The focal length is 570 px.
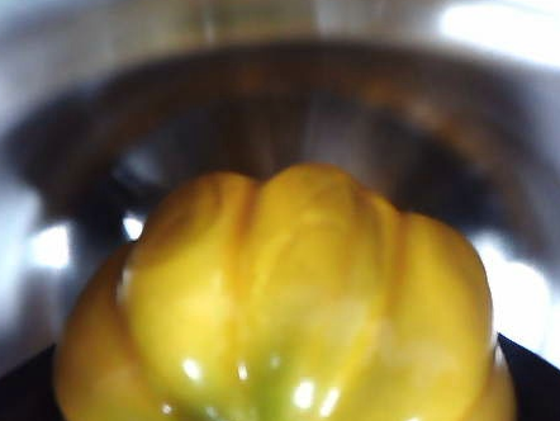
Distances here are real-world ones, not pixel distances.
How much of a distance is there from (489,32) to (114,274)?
10.6 centimetres

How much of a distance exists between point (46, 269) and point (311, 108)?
0.08m

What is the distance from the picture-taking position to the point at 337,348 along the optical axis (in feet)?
0.25

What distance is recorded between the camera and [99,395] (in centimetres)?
8.0

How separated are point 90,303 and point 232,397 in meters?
0.03

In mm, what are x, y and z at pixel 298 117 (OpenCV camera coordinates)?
(5, -24, 145)

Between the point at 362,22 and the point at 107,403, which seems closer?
the point at 107,403

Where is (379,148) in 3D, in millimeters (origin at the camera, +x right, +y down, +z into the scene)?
(26, -16, 149)

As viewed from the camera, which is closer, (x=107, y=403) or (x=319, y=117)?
(x=107, y=403)

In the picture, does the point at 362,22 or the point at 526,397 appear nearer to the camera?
the point at 526,397

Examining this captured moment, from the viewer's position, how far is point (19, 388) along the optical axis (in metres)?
0.09

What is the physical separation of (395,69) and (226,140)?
0.05 m

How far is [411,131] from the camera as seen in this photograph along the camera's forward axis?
0.14 m

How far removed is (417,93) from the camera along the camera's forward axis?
0.15m

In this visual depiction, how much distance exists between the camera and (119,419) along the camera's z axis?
78 mm

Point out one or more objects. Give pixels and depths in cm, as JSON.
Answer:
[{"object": "glossy yellow-orange ribbed pumpkin", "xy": [283, 344], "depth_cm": 7.5}]

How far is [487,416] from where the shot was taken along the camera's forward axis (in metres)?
0.08

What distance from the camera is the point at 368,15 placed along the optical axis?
0.14 metres
